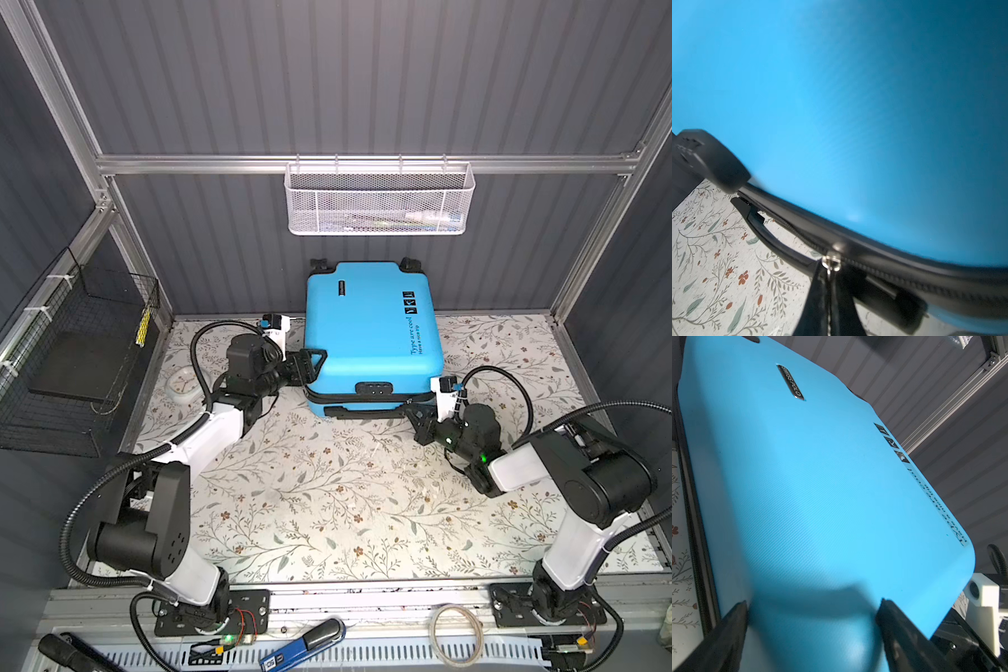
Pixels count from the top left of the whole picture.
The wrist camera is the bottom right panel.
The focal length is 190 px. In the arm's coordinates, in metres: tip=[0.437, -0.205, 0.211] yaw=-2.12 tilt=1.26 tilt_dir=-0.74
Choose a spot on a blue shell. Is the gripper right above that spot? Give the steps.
Blue shell: pixel (820, 496)
Where the gripper would land: (811, 613)
Error right in the image ≈ -0.007 m (measured parallel to the ground, though from here the point appears right of the landing spot)
Error up in the image ≈ 0.053 m
Image right, in the arm's axes = (cos(yaw), sin(yaw)) = (cos(-2.12), sin(-2.12)) = (-0.522, -0.853)
Image up, in the arm's axes = (-sin(yaw), cos(yaw)) = (0.853, -0.522)
Move = error right × image right + error up × image up = -0.007 × (-0.522, -0.853) + 0.053 × (0.853, -0.522) = (0.049, -0.022) m
Goal = tip + move = (0.437, -0.205) + (0.049, -0.022) = (0.486, -0.227) m
Distance to move = √(0.049² + (-0.022)²) = 0.054 m
Lined up (within 0.02 m)? 0.054 ≥ 0.02, so no
